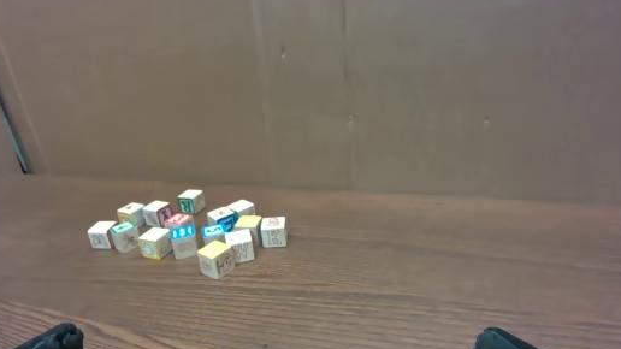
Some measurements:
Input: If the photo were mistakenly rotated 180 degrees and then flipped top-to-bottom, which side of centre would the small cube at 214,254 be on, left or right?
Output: Right
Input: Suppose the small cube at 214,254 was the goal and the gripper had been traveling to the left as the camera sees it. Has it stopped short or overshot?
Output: Stopped short
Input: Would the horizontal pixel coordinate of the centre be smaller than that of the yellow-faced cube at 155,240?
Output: No
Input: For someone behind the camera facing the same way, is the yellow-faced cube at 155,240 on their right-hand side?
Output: No
